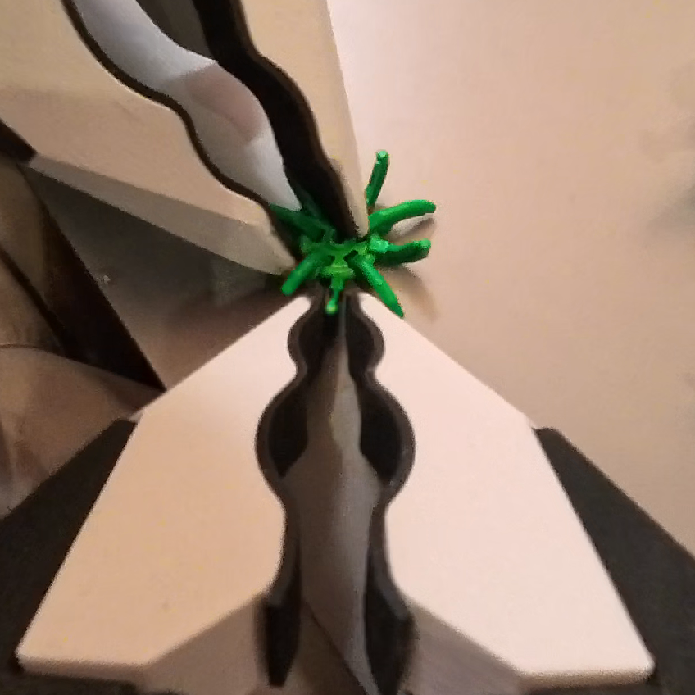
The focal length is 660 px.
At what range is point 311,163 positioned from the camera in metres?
0.137

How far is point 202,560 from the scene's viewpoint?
0.242 ft

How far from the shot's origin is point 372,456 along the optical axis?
11.2 cm

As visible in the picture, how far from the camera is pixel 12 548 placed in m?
0.075

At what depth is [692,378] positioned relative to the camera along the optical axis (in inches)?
5.93

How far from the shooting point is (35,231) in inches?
8.88
